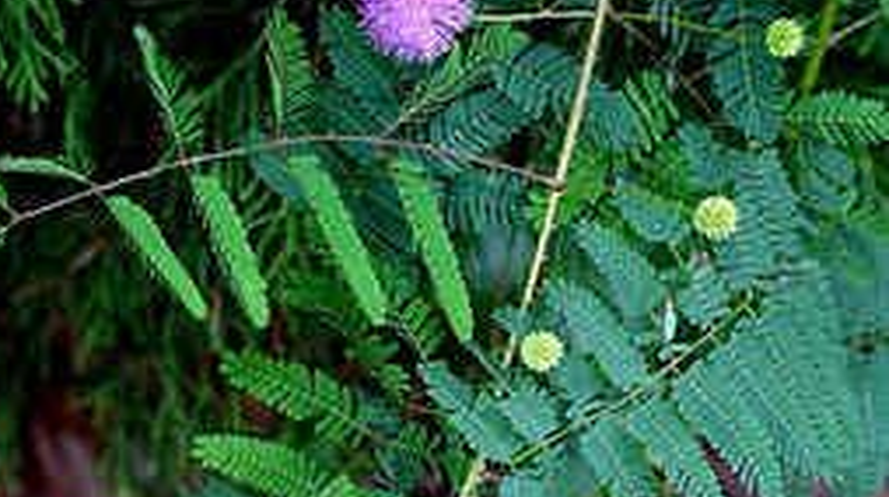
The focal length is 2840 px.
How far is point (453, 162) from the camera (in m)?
0.51
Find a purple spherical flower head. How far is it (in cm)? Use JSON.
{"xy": [414, 1], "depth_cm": 49.0}
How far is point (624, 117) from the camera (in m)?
0.51
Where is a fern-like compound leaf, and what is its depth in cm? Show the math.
Pixel: (435, 246)
Edge pixels: (404, 162), (467, 341)
Span in the image = sqrt((467 - 404)**2 + (341 - 162)**2) = 190 px
True span ~ 3.2 cm
Depth = focal length * true span / span in the image = 2840 * 3.2 / 190 = 47.8 cm
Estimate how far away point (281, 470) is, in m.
0.51
